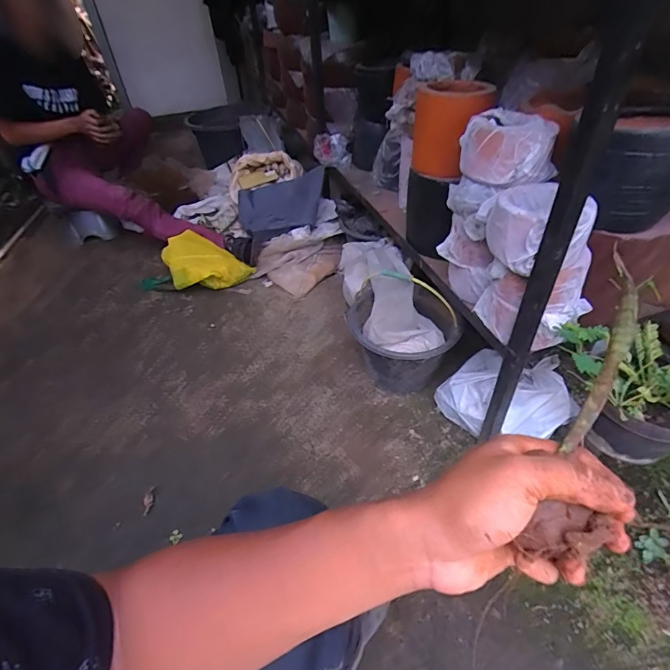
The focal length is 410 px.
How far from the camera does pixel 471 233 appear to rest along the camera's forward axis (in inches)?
30.23

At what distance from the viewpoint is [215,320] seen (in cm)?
137.7

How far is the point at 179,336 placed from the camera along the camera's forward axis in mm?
1344

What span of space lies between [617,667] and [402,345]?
0.696 m

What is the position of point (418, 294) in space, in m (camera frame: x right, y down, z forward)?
(0.223, -0.109, 1.098)

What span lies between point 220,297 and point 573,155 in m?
1.204

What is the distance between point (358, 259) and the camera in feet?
3.915

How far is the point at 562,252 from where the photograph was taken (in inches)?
23.77

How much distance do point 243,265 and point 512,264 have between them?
1046mm

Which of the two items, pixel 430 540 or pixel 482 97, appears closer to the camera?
pixel 430 540

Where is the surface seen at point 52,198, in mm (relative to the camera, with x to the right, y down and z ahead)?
(-1305, -630, 1888)

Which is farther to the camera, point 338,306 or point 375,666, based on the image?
point 338,306

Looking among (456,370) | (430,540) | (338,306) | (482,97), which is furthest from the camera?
(338,306)

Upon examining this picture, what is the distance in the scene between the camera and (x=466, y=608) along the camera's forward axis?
2.373ft

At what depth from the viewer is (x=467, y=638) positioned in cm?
69.5

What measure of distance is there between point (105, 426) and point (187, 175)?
1554mm

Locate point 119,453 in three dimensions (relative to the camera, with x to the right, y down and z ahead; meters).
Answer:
(-0.555, 0.305, 1.051)

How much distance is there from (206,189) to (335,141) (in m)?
1.082

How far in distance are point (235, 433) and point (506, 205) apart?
809 mm

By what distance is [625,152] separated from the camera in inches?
22.60

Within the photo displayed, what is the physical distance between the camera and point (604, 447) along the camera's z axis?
657mm

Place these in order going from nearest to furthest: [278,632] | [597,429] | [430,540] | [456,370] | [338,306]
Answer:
[430,540] → [278,632] → [597,429] → [456,370] → [338,306]

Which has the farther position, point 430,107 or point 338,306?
point 338,306
